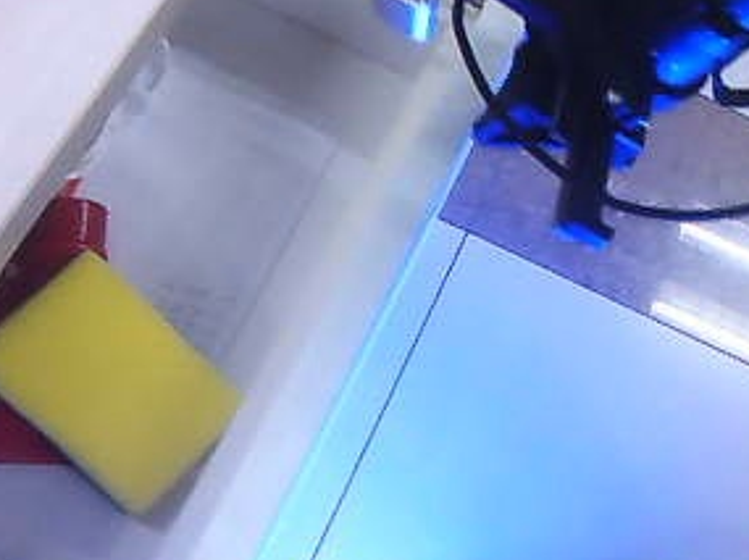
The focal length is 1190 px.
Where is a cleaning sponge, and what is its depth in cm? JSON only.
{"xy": [90, 364], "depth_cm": 51.4}
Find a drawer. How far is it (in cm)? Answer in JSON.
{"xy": [272, 169], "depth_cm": 63.1}
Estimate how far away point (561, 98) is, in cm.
43.3
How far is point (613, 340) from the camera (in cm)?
129.8
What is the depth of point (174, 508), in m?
0.549
